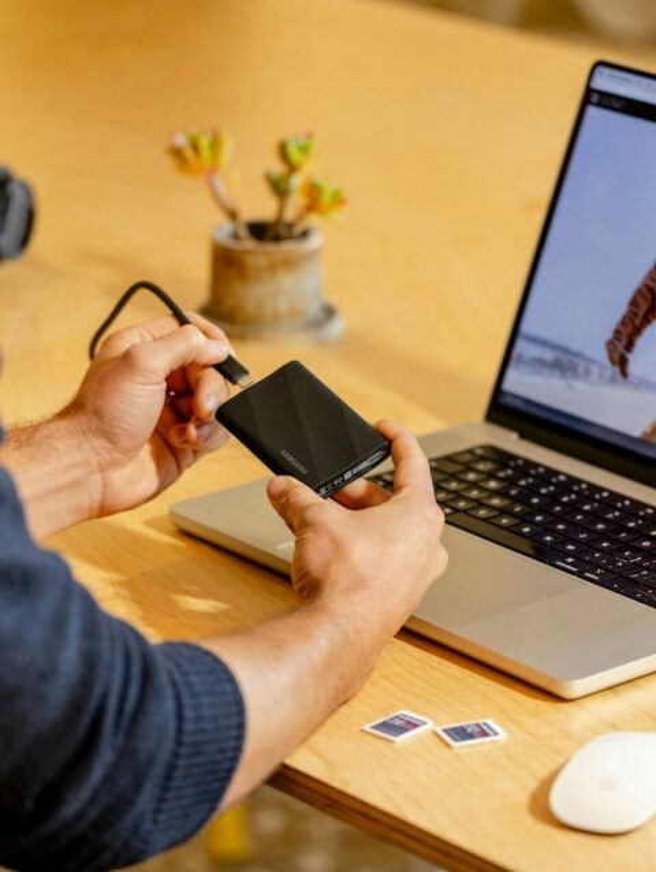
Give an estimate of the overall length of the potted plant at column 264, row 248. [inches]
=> Around 6.9in long.
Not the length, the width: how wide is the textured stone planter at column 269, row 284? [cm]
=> Looks like 10.4cm.
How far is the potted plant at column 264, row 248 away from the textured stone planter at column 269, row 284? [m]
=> Close to 0.034m.
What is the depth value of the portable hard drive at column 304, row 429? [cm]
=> 160.3cm or so.
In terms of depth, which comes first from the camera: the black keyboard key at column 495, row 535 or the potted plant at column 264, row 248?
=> That would be the black keyboard key.
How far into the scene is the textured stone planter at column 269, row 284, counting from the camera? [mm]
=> The camera is 2060mm from the textured stone planter at column 269, row 284.
